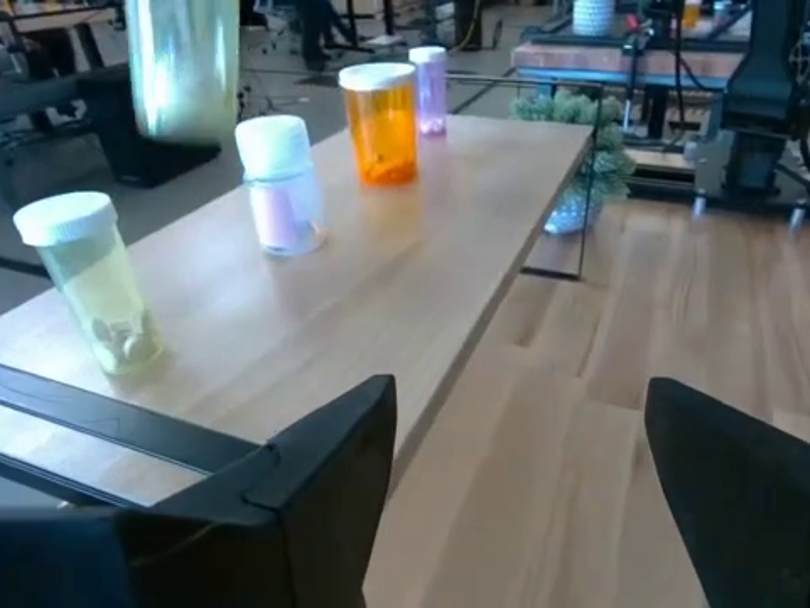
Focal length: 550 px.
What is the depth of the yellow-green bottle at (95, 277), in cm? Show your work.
Actual size: about 6.3 cm
Opposite edges: (55, 196), (138, 363)
Apparent size = sqrt((138 - 55)^2 + (363 - 196)^2) = 186 px
Distance from the camera = focal length * actual size / apparent size = 550 * 6.3 / 186 = 18.6 cm
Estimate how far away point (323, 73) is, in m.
4.87
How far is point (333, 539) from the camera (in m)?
0.07
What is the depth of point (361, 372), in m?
0.20
